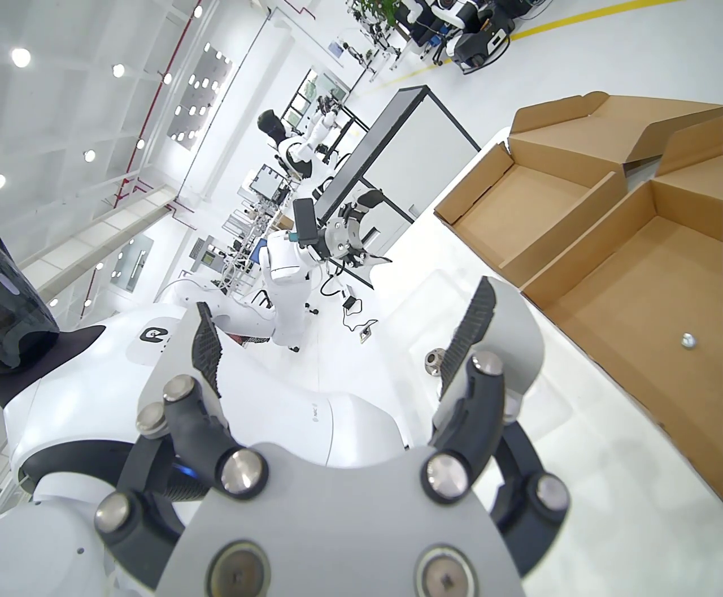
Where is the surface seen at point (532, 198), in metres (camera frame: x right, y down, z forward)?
(0.387, -0.189, 0.538)

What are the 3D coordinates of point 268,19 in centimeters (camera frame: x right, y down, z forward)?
(-145.7, -518.3, 494.0)

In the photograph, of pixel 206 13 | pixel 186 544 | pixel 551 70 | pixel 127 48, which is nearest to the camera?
pixel 186 544

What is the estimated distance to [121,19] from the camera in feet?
11.72

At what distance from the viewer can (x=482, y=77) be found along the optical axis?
8.599ft

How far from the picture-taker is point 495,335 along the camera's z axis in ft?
0.27

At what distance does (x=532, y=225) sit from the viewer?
1.663 ft

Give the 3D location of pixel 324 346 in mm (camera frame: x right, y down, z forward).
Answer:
(-219, 571, 2723)

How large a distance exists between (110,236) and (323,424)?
6440 millimetres

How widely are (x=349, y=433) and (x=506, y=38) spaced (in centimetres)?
381.1

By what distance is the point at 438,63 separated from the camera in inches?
138.48

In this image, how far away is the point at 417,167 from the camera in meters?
1.03

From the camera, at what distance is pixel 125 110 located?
4639 mm

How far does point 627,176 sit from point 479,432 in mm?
556

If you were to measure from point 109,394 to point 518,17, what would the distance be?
4219mm

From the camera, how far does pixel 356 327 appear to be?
239.6 centimetres

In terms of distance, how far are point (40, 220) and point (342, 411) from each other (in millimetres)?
6275

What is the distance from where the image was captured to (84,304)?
18.353 feet

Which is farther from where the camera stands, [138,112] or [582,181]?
[138,112]

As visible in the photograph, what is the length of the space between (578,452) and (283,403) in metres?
0.43

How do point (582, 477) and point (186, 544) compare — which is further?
point (582, 477)

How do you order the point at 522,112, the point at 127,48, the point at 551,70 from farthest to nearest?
the point at 127,48, the point at 551,70, the point at 522,112

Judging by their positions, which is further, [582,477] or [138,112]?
[138,112]
